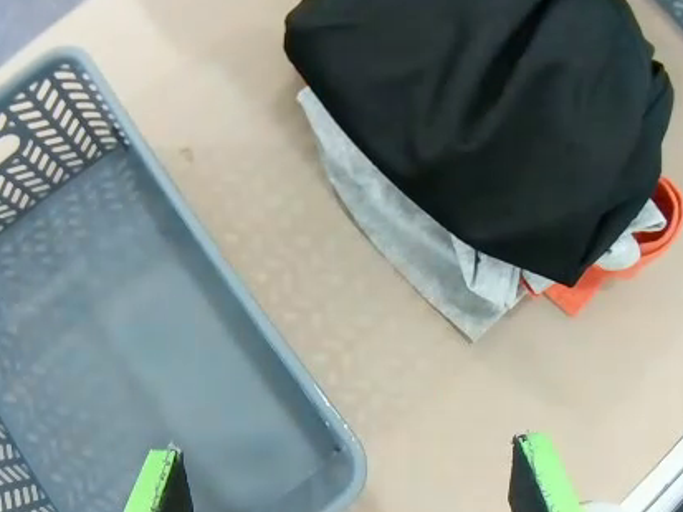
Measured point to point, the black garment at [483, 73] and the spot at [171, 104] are 25 centimeters apart.
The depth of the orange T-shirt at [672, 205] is 35 centimeters.
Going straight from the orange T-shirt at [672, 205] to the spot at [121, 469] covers 41 centimeters.
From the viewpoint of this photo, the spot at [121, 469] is 38 centimeters away.
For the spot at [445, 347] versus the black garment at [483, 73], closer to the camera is the black garment at [483, 73].
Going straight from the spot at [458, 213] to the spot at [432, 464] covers 18 centimeters.
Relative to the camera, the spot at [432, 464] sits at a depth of 39 centimeters.
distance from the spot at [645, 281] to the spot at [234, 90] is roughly 35 centimeters
